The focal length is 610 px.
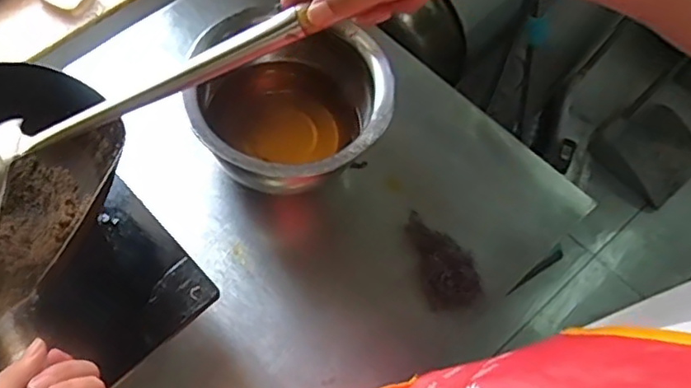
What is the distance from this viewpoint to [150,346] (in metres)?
0.655

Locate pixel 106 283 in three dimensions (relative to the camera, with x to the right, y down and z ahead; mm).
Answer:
(-278, 106, 668)

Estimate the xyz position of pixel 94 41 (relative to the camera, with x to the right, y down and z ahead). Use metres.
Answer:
(-0.446, -0.271, 1.003)

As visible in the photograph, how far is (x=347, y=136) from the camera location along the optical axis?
2.954ft

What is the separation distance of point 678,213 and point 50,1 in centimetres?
176.5

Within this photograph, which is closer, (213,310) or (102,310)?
(102,310)

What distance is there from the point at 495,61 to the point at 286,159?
0.861 metres

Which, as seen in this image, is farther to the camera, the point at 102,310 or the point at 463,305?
the point at 463,305

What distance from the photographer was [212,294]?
69.3 cm

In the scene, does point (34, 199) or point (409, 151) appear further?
point (409, 151)

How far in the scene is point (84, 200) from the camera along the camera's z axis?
0.579 m

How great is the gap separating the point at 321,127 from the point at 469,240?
25.4 centimetres

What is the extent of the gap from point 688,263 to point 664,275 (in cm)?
8.4

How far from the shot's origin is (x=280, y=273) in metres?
0.836

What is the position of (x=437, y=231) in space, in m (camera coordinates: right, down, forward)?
(0.115, 0.050, 0.866)

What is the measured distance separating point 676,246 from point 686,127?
0.462 metres

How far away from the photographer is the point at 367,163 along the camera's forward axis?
0.900 metres

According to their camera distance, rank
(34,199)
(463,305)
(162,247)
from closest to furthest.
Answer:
(34,199) < (162,247) < (463,305)

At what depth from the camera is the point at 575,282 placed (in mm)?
1834

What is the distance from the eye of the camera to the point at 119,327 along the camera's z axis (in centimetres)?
65.3

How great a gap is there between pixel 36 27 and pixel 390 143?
0.660m

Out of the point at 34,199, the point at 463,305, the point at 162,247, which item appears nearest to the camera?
the point at 34,199

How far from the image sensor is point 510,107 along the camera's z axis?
1650 millimetres
